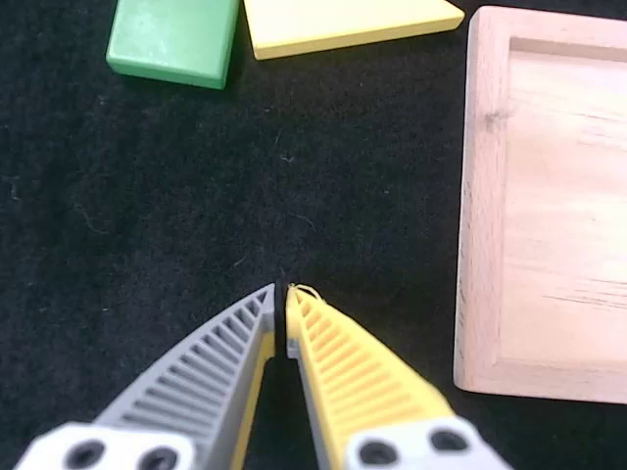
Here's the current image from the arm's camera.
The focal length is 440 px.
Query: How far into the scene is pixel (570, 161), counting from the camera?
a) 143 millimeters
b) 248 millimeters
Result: a)
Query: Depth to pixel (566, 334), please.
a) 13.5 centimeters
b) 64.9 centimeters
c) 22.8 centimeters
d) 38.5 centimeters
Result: a)
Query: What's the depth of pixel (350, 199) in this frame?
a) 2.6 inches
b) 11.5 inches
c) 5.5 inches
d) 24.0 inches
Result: c)
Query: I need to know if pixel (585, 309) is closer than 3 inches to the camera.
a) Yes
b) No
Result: b)
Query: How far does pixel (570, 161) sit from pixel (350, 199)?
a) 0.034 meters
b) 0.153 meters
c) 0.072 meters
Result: c)
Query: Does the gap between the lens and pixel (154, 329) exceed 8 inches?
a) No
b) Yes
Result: a)
